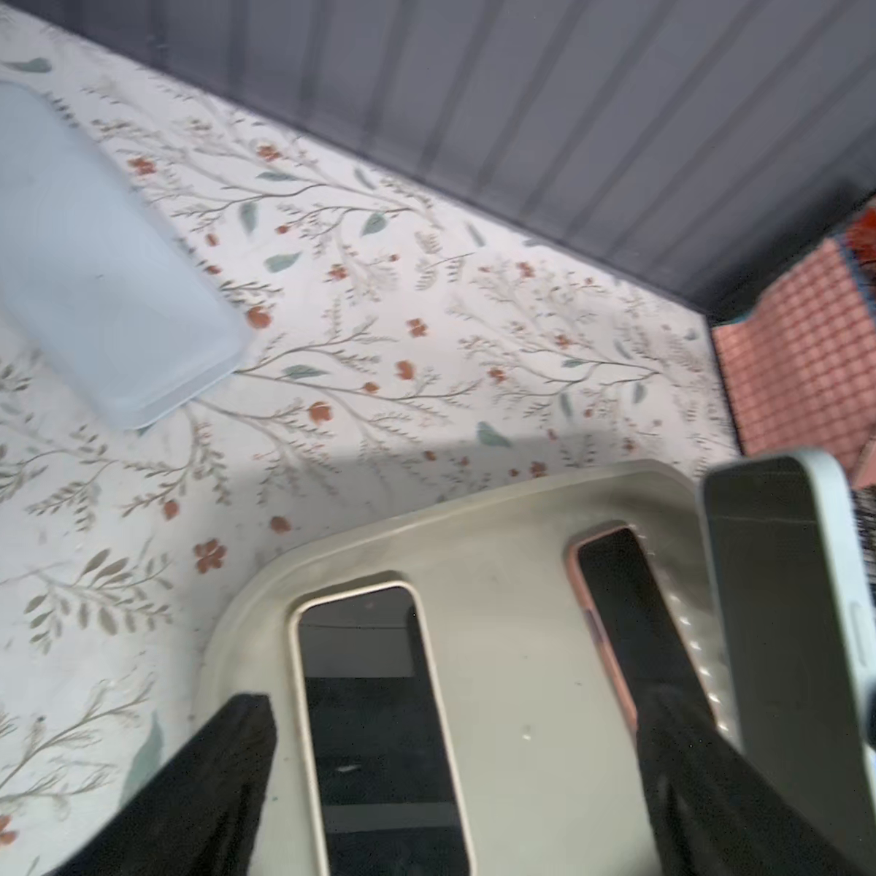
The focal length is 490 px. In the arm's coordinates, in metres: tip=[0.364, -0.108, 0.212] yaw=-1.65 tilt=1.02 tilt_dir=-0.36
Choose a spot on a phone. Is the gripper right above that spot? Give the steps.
Phone: pixel (636, 636)
Where the gripper would land: (297, 720)
Gap right in the picture ~ 0.230 m
Gap up in the picture ~ 0.047 m
Picture right, in the arm's axes = (cos(yaw), sin(yaw)) = (cos(-1.65), sin(-1.65)) = (-0.079, -0.997)
Picture up, in the arm's axes = (-sin(yaw), cos(yaw)) = (0.997, -0.079)
Move = gap right * picture right + gap up * picture up = 0.230 * (-0.079, -0.997) + 0.047 * (0.997, -0.079) = (0.029, -0.233) m
Goal = tip + move = (0.364, -0.108) + (0.029, -0.233) = (0.393, -0.341) m
Length of the move = sqrt(0.029**2 + (-0.233)**2) = 0.235 m
Lined up (within 0.02 m)? 0.235 >= 0.02, so no
